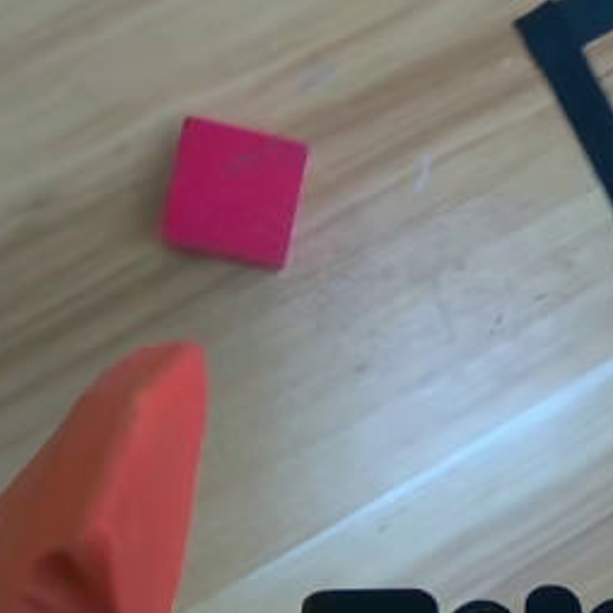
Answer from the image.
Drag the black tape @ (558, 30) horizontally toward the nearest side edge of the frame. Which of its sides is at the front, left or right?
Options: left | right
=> right
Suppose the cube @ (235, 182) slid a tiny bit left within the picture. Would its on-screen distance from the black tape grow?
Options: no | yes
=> yes
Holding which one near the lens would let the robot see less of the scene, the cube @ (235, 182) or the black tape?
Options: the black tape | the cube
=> the black tape
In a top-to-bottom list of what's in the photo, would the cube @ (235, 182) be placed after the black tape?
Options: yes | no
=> yes
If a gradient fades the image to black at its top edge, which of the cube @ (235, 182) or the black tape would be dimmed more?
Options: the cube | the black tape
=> the black tape
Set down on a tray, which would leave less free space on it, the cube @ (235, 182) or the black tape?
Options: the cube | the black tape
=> the black tape
